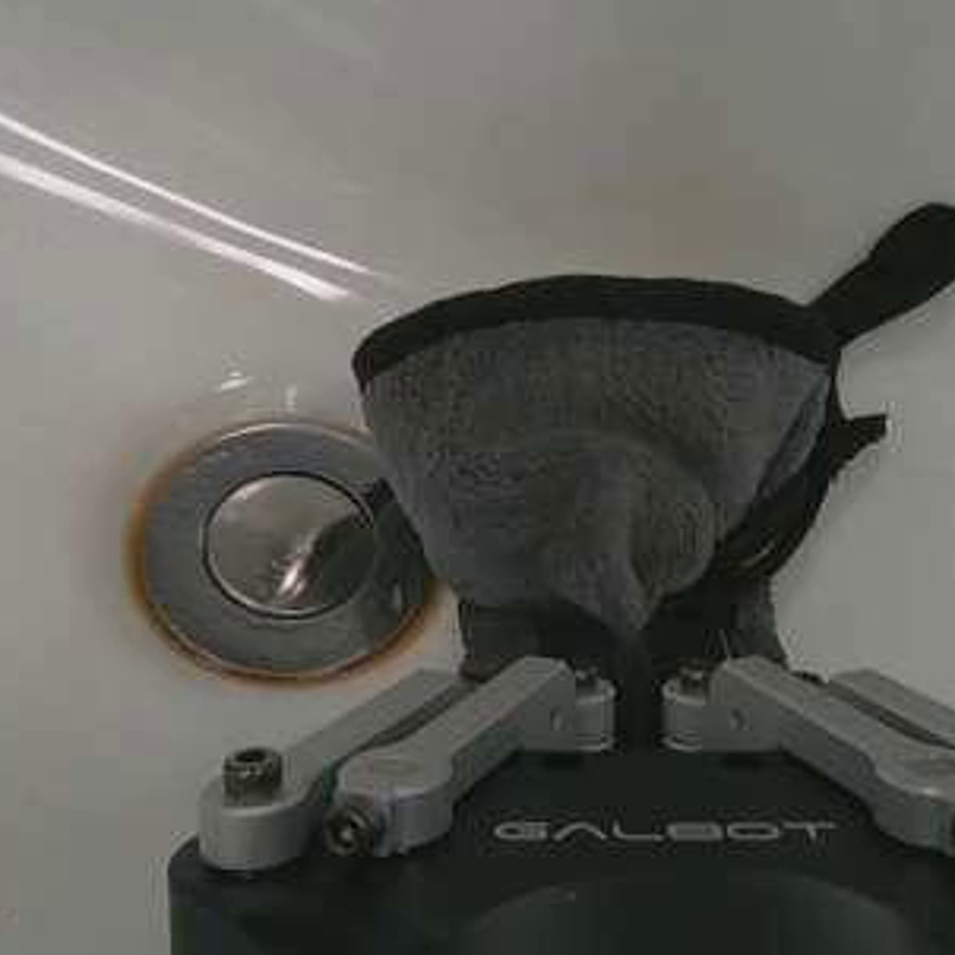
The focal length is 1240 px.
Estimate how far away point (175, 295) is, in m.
0.278
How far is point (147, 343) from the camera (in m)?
0.276
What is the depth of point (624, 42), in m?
0.249
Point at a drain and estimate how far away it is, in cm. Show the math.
Pixel: (276, 554)
Edge pixels: (217, 437), (329, 671)
Size in pixels = √((329 − 217)² + (671 − 437)²) = 259 px
Physical size ≈ 5.8 cm
Distance from the camera = focal length × physical size / size in pixels = 1240 × 5.8 / 259 = 27.8 cm
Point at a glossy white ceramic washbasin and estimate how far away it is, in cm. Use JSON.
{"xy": [39, 83], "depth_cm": 27.5}
